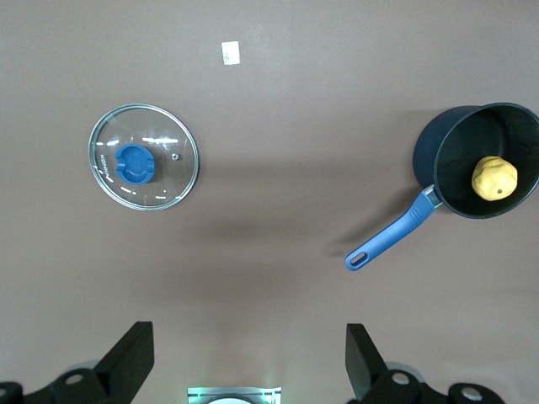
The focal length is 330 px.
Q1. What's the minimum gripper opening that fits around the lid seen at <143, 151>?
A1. 17.2 centimeters

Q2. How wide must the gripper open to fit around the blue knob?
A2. 5.2 centimeters

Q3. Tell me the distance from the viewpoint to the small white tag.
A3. 47.8 centimeters

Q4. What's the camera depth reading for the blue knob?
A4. 47.7 centimeters

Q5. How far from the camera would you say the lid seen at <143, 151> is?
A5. 46.8 centimeters

